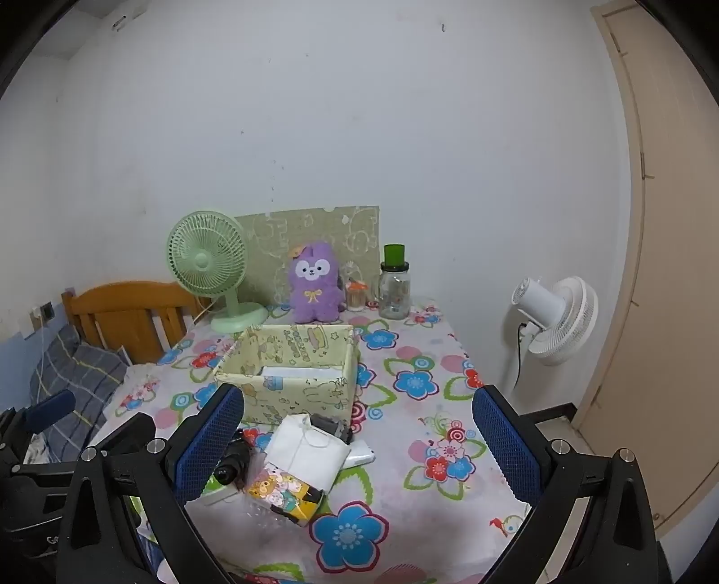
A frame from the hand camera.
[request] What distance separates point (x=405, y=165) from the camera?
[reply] Approx. 68.5 cm
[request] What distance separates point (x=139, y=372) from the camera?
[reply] Approx. 64.1 cm
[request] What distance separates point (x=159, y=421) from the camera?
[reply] Approx. 36.5 cm
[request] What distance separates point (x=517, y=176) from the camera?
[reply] Approx. 68.0 cm
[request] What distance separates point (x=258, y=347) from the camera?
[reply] Approx. 48.9 cm
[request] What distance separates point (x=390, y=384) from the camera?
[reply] Approx. 46.7 cm
